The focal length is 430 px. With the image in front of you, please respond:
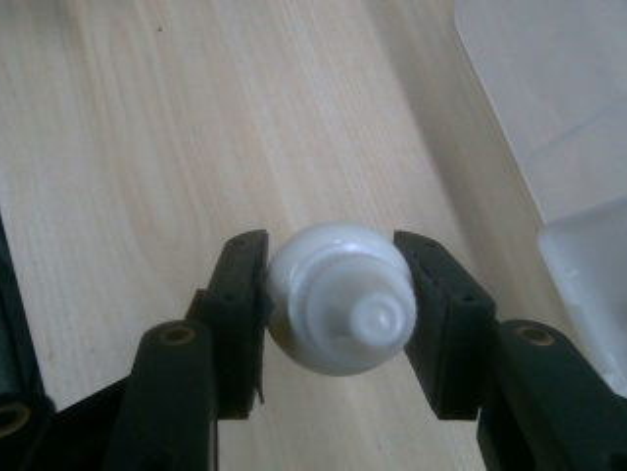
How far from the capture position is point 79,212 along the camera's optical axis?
0.554ft

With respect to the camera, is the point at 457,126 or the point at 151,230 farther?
the point at 457,126

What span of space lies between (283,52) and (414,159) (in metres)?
0.075

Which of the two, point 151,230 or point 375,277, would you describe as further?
point 151,230

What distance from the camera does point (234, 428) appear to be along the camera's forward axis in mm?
162

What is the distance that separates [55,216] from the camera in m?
0.168

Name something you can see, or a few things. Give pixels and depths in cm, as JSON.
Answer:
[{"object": "small white bottle", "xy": [336, 295], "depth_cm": 7.8}]

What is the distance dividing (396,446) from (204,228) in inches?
4.52

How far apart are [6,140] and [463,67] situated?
201mm

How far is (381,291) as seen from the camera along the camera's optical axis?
7.6 centimetres

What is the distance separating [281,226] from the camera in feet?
0.579

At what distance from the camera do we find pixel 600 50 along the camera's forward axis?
0.204 m

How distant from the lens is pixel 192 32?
186mm

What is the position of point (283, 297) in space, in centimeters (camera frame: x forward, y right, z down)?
(8.5, -0.6, 1.2)

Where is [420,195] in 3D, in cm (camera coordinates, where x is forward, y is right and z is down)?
(18.5, 4.5, -1.7)

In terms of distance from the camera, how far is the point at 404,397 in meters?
0.171

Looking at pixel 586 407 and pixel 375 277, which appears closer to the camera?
pixel 586 407

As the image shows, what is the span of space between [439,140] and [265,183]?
0.258 ft
